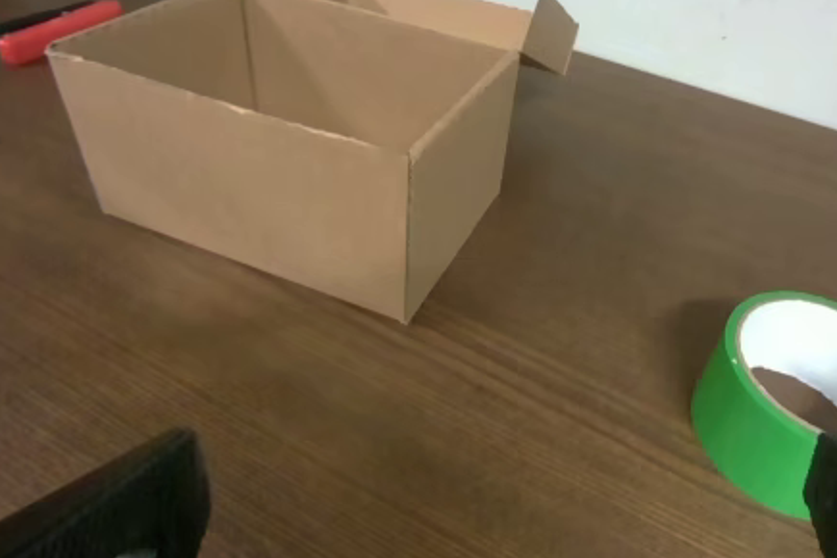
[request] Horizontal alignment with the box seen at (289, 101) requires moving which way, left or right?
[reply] Left.
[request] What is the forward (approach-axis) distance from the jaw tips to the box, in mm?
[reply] Roughly 358 mm.
